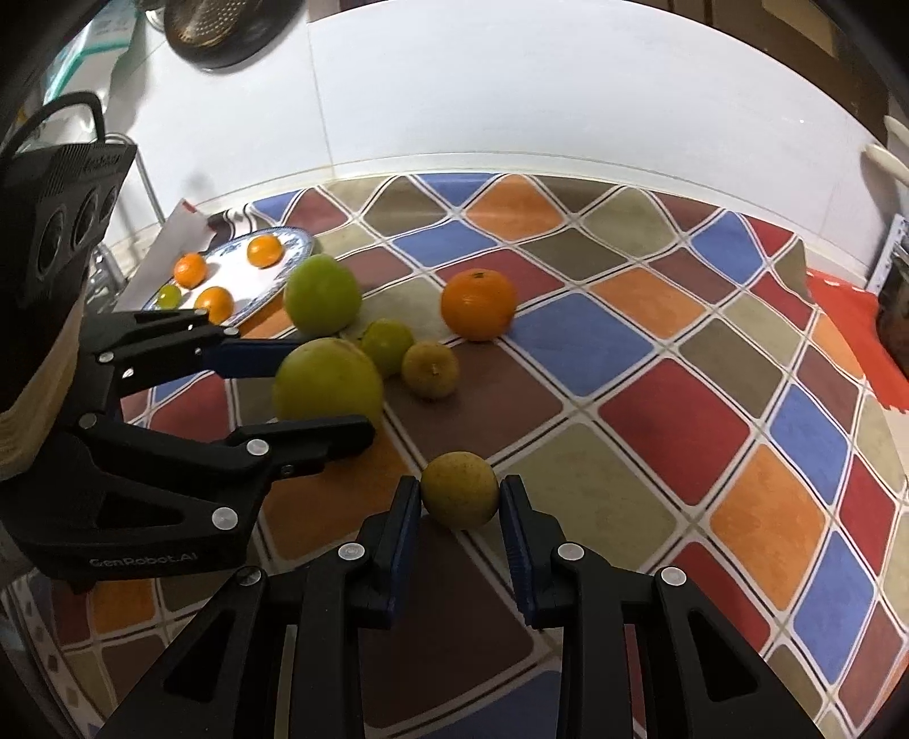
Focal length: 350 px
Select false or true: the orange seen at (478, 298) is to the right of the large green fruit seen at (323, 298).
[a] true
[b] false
[a]
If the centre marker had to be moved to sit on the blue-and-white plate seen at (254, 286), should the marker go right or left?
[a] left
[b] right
[a]
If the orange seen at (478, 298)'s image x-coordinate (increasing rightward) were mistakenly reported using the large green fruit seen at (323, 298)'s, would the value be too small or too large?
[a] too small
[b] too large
[a]
